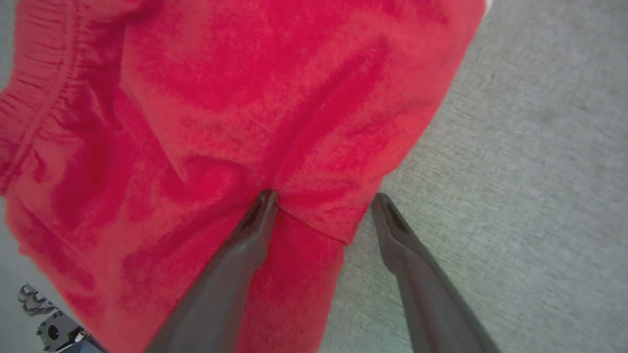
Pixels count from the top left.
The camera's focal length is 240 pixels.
Input: I'd like the distance from the camera to the surface at (442, 256). Use a full sentence.
Output: The distance from the camera to the surface at (442, 256) is 3.8 inches.
Input: I'd like the distance from the camera to the surface at (574, 306). Use a full sentence.
Output: The distance from the camera to the surface at (574, 306) is 3.5 inches.
Input: I'd like the distance from the camera to the surface at (133, 334). Use a full sentence.
Output: The distance from the camera to the surface at (133, 334) is 4.5 inches.
Input: I'd like the distance from the camera to the surface at (561, 185). Use a full sentence.
Output: The distance from the camera to the surface at (561, 185) is 3.5 inches.
Input: I'd like the distance from the camera to the surface at (118, 277). Use a full sentence.
Output: The distance from the camera to the surface at (118, 277) is 4.6 inches.
